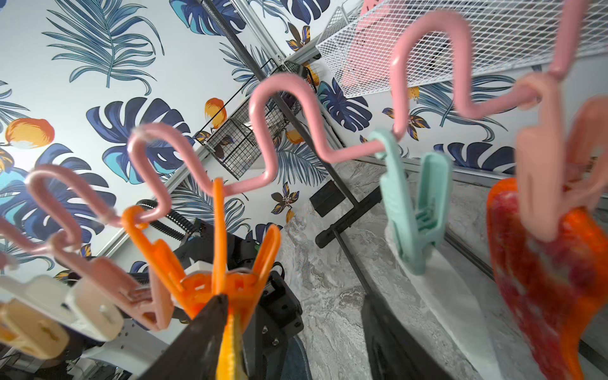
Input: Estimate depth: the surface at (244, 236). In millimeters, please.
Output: It's about 829 mm away.
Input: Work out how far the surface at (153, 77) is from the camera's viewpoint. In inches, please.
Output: I'd say 23.6 in.
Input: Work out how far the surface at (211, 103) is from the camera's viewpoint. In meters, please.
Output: 0.674 m.
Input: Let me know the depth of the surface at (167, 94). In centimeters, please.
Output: 62.1 cm or so.
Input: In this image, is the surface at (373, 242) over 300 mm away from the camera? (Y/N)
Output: Y
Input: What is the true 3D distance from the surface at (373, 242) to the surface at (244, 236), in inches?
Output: Straight line: 19.4 in.
